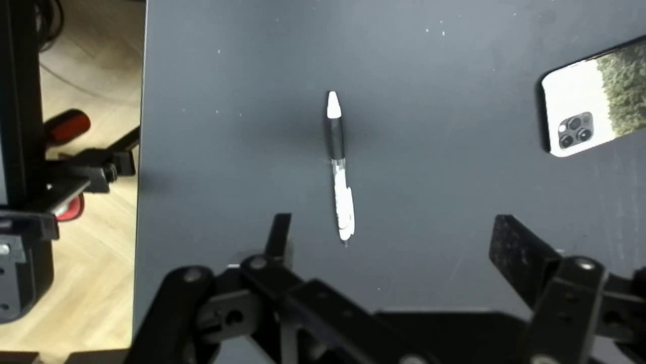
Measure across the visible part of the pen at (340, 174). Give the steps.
True size ≈ 13.3 cm
Edges: (332, 91), (347, 239)
Apparent size = sqrt((347 - 332)^2 + (239 - 91)^2) = 149 px
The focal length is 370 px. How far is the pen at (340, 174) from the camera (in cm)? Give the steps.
Depth = focal length * true size / apparent size = 370 * 13.3 / 149 = 33.0 cm
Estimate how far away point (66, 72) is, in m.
0.94
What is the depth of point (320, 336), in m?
0.08
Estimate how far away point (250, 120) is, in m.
0.29
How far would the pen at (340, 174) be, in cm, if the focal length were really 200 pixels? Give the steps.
Depth = focal length * true size / apparent size = 200 * 13.3 / 149 = 17.9 cm
